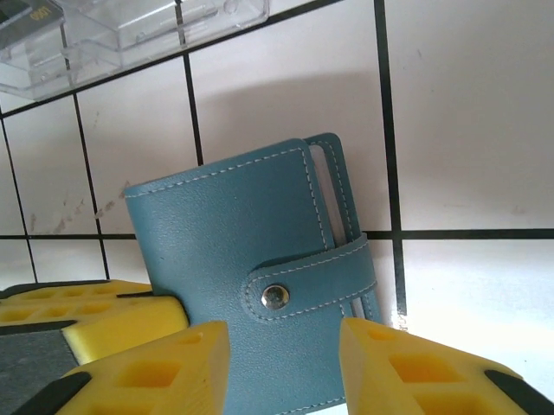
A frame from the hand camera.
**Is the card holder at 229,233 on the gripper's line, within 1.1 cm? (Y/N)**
N

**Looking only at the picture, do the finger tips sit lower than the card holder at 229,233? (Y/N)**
Y

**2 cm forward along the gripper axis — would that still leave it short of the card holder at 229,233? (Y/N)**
Y

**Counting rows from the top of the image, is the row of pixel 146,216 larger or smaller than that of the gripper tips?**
smaller

